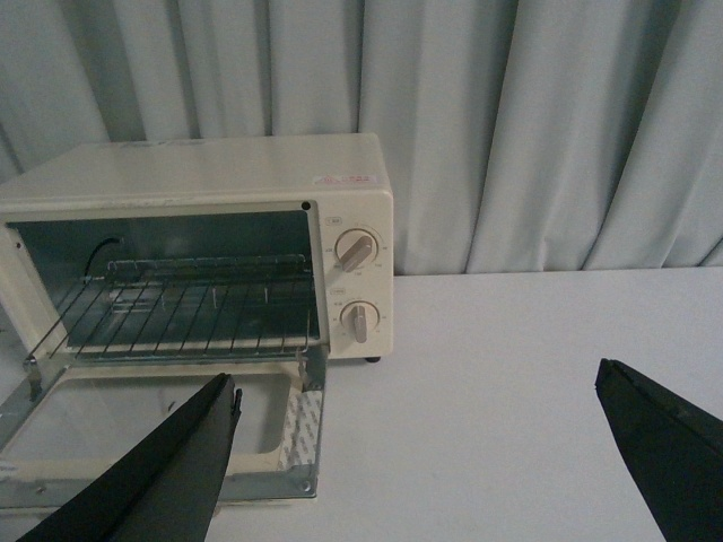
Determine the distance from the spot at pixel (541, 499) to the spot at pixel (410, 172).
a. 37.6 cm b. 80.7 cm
a. 37.6 cm
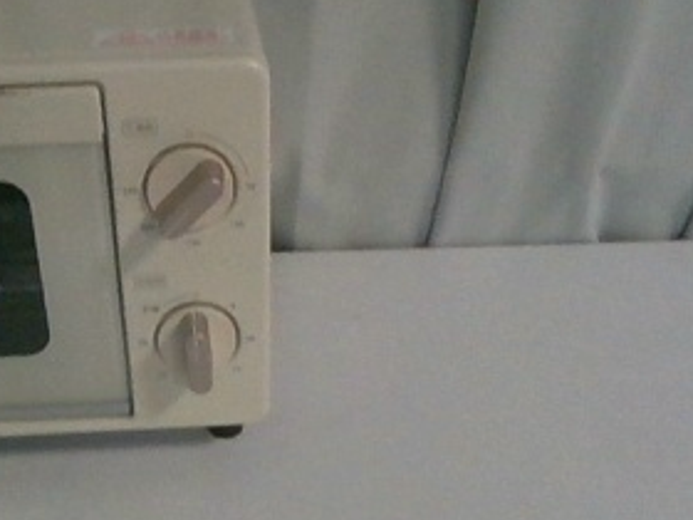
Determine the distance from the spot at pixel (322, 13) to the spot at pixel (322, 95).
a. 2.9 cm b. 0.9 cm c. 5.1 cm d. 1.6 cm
c. 5.1 cm
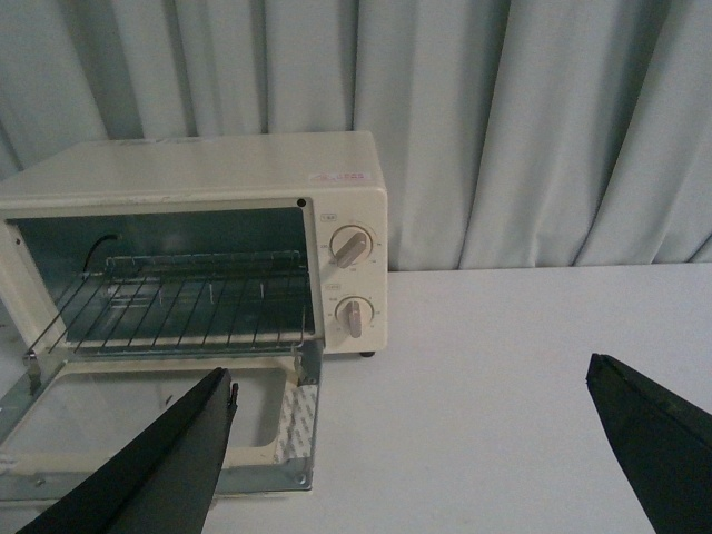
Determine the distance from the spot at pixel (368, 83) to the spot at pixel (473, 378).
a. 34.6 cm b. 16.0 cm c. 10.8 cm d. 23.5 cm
a. 34.6 cm
